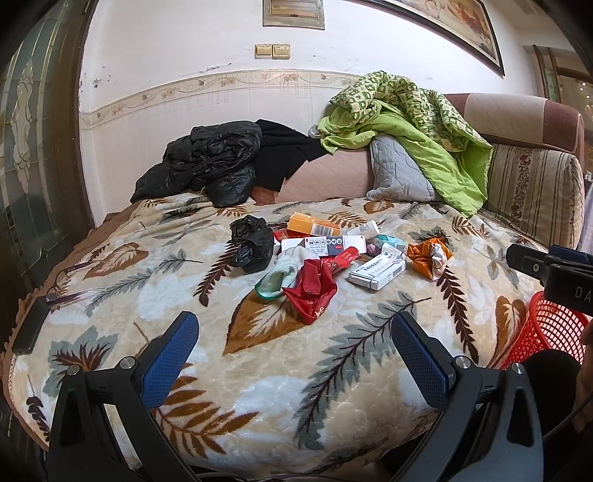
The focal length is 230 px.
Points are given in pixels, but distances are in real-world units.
dist the point at (312, 268) to the point at (473, 243):
43.1 cm
the point at (241, 197) distance from viewpoint:
72.5 cm
the point at (473, 243)/the point at (213, 371) closer to camera:
the point at (213, 371)
the point at (284, 420) vs the point at (300, 293) nearer camera:
the point at (284, 420)
